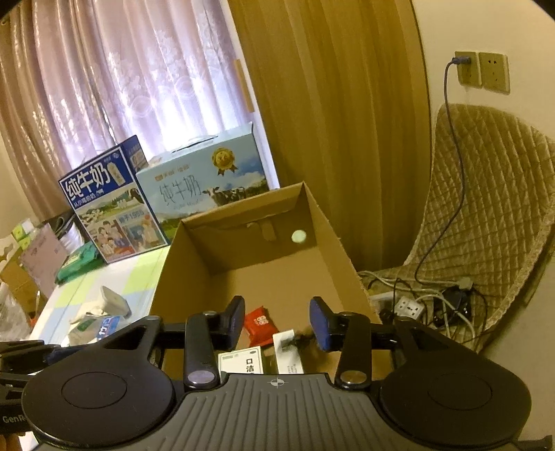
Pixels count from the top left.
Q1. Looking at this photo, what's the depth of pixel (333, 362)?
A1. 29.1 cm

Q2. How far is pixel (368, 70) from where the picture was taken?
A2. 54.0 cm

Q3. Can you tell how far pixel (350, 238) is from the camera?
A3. 83.6 cm

